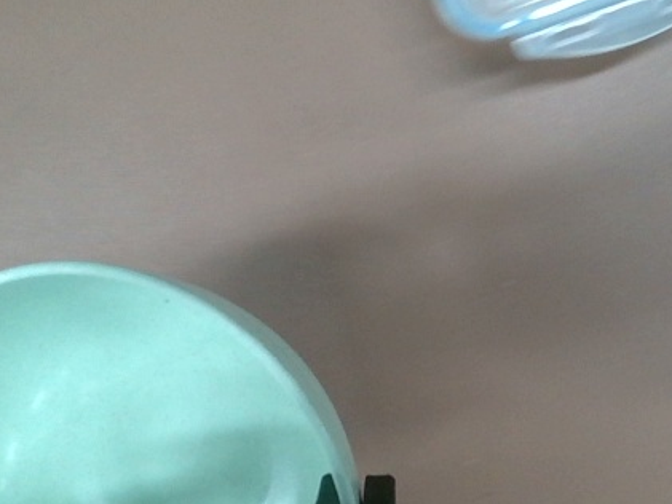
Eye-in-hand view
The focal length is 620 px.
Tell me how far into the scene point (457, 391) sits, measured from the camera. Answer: Depth: 329 mm.
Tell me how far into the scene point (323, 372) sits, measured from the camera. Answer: Depth: 351 mm.
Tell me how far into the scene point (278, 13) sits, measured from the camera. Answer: Depth: 318 mm.
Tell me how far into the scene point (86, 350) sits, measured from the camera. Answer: Depth: 183 mm.
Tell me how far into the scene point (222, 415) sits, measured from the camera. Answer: Depth: 190 mm.
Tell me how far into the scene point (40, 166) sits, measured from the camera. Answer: Depth: 377 mm.
